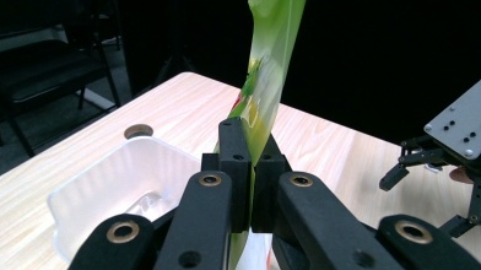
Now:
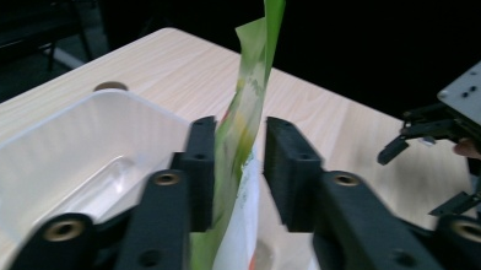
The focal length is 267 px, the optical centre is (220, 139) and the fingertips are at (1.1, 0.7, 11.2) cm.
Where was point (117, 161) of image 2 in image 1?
[146, 195]
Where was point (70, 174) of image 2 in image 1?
[108, 208]
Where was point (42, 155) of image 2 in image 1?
[88, 193]
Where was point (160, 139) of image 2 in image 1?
[181, 176]
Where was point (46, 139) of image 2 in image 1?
[91, 180]
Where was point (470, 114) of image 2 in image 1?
[452, 145]
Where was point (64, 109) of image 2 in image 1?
[105, 155]
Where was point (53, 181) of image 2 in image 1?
[95, 214]
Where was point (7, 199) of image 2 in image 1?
[62, 229]
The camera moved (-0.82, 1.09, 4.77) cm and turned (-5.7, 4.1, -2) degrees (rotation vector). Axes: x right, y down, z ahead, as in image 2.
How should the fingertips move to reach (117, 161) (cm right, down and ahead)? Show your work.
In image 1: (146, 195)
Lens distortion: small
Without the rotation = (146, 195) rotated by (5.7, -4.1, 2) degrees = (125, 166)
Parallax in x = 125 − 117 = 8 px, too small to triangulate
Depth ≈ 30.7 cm
Right of the camera ≈ -12.0 cm
Down from the camera ≈ 2.5 cm
From the fingertips = (right, down, depth) − fingertips = (-12.0, 2.5, 30.7) − (1.1, 0.7, 11.2) = (-13.1, 1.8, 19.5) cm
Between the fingers? no
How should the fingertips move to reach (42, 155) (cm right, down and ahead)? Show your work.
In image 1: (88, 193)
Lens distortion: small
Without the rotation = (88, 193) rotated by (5.7, -4.1, 2) degrees = (64, 162)
Parallax in x = 64 − 42 = 22 px
Pixels from centre = 64 − 220 = -156 px
Depth = (focal length × move right − pixels from centre × move ahead) ÷ parallax = (267 × (-0.82) − (-156) × 4.77) ÷ 22 = (-218.94 − (-744.12)) ÷ 22 = 525.18 ÷ 22 = 23.9 cm
Right of the camera ≈ -16.2 cm
Down from the camera ≈ 1.4 cm
From the fingertips = (right, down, depth) − fingertips = (-16.2, 1.4, 23.9) − (1.1, 0.7, 11.2) = (-17.3, 0.7, 12.7) cm
Between the fingers? no
